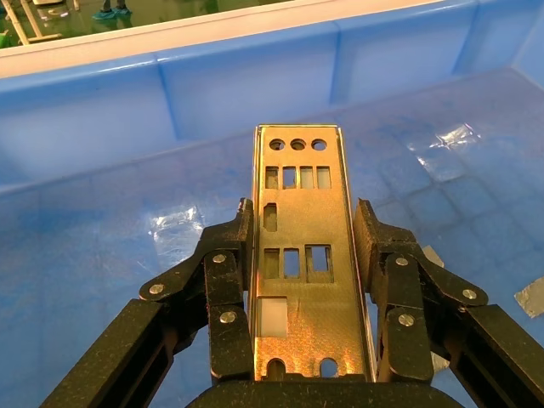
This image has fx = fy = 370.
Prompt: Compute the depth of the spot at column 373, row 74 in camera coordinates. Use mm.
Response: 278 mm

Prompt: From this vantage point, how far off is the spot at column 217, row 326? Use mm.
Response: 91 mm

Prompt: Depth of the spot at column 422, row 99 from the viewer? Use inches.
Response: 11.8 in

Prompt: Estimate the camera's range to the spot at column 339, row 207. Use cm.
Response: 16.2 cm

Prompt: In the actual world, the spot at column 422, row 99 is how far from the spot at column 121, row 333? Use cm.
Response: 28.9 cm

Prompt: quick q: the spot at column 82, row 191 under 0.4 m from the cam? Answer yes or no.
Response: Yes

